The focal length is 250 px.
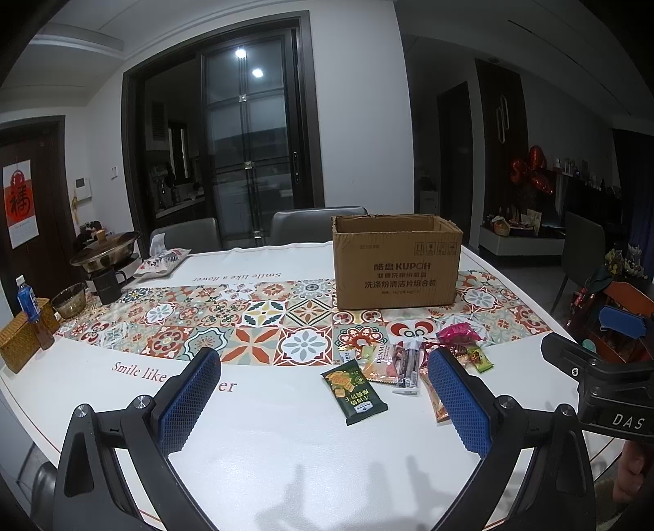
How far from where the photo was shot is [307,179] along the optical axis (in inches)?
62.50

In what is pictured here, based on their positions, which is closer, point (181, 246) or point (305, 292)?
point (305, 292)

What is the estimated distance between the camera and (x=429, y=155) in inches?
128.21

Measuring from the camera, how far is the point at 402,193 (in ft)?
5.020

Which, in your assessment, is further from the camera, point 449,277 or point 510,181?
point 510,181

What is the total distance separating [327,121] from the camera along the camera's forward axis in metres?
1.341

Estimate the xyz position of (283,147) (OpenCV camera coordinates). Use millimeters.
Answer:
(-275, -879, 1514)

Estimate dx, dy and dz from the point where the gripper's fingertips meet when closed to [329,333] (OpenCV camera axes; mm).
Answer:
(9, 60, 288)

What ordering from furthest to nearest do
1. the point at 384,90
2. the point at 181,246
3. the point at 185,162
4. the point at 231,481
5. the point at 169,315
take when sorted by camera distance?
1. the point at 185,162
2. the point at 384,90
3. the point at 181,246
4. the point at 169,315
5. the point at 231,481

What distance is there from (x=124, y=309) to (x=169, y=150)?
299.2 centimetres

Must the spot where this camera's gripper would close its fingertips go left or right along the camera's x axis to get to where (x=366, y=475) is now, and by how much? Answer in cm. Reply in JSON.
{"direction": "right", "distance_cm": 4.4}

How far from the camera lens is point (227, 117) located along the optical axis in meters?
1.408

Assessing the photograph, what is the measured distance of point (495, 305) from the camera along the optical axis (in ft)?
1.440

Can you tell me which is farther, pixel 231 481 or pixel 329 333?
pixel 329 333

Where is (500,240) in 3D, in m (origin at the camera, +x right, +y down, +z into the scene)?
(1.714, -0.360, 1.980)

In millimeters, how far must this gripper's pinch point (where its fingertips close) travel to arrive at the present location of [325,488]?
183

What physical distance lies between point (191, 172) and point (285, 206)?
271.2 cm

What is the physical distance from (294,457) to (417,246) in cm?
36.5

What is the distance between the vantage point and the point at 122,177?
1.426 m

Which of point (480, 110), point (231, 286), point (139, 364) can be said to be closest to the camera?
point (139, 364)

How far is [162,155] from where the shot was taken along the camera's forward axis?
239.0 cm

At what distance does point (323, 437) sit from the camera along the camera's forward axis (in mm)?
243

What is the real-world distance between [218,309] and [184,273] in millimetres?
320

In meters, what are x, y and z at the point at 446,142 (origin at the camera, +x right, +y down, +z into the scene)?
(1.717, -1.888, 2.838)

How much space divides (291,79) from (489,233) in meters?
2.266

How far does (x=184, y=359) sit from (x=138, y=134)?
216.0 centimetres

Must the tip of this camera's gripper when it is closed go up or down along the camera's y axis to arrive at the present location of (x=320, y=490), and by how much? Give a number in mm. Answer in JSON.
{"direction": "down", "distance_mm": 176}
